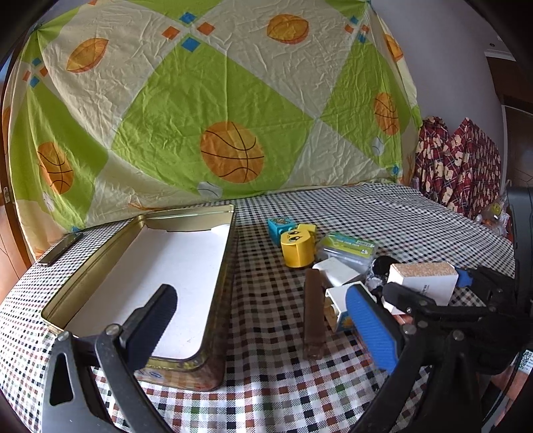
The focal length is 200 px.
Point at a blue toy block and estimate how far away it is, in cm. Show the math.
Position in the image: (278, 226)
Edge pixels: (270, 237), (287, 217)
Span in the image = sqrt((287 - 270)^2 + (237 - 217)^2) = 26 px
Physical span ≈ 4.2 cm
Distance = focal length * physical span / span in the image = 200 * 4.2 / 26 = 32.3 cm
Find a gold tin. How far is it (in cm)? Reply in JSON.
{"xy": [200, 372], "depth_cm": 10.2}
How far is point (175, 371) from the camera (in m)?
0.097
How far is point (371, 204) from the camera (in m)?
0.462
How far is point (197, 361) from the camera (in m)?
0.098
